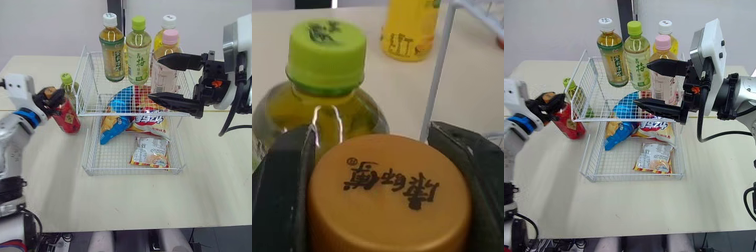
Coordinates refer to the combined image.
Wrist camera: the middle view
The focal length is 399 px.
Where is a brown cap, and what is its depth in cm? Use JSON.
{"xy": [388, 223], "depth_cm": 6.5}
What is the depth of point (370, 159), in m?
0.078
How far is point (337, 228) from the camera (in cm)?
6.4
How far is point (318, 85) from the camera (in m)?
0.140
